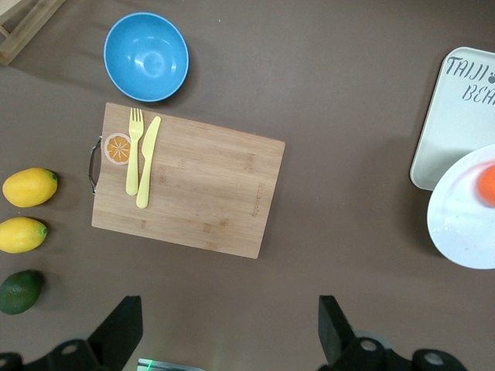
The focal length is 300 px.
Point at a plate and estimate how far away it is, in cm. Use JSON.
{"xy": [464, 216], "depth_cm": 57.5}
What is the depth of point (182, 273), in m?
0.615
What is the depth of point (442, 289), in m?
0.639
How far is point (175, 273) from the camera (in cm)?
61.4
